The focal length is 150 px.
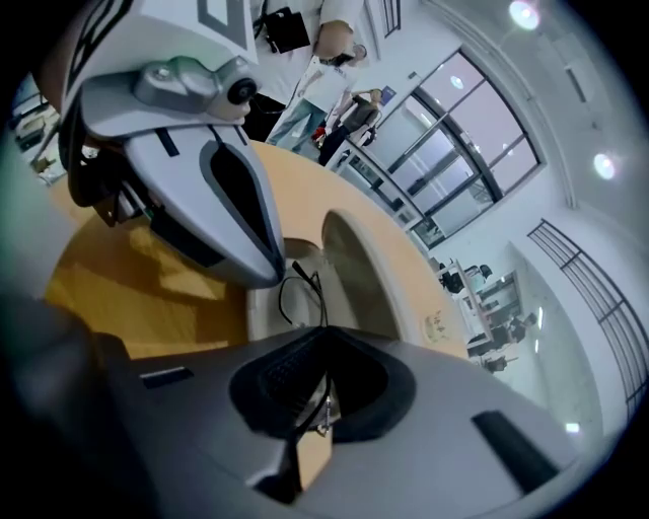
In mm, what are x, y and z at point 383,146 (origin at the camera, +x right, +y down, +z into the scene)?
(1407, -2644, 3191)

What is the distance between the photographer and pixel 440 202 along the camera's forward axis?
11.092ft

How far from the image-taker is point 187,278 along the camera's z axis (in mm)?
102

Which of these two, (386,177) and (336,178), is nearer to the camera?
(336,178)

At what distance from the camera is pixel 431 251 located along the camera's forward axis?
375.4cm

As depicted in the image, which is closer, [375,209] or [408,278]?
[408,278]

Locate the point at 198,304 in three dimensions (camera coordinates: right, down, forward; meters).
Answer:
(-0.104, 0.041, 0.099)

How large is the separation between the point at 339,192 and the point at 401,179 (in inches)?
161.19

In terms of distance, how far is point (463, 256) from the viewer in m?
3.347

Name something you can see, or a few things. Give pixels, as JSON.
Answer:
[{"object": "thin-wire glasses", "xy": [295, 294]}]

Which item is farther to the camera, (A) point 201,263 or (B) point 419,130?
(B) point 419,130

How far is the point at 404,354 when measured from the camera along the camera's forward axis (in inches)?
2.61

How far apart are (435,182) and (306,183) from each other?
14.403ft

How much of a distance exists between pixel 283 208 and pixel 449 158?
14.995ft

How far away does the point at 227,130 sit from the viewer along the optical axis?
71 mm

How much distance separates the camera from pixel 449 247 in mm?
3452

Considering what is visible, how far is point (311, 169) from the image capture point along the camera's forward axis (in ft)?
1.135

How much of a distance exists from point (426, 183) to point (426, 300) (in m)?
4.220
